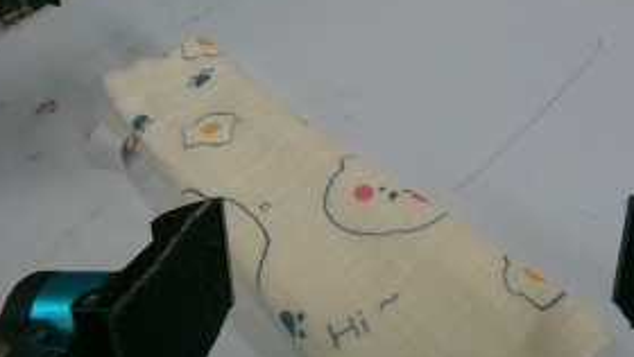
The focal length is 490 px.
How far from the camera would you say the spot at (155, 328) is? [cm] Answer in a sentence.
Its depth is about 7.5 centimeters.
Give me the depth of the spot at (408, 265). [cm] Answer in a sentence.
The depth is 16.6 centimeters.
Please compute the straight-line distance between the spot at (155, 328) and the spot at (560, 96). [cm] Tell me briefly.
approx 20.6 centimeters
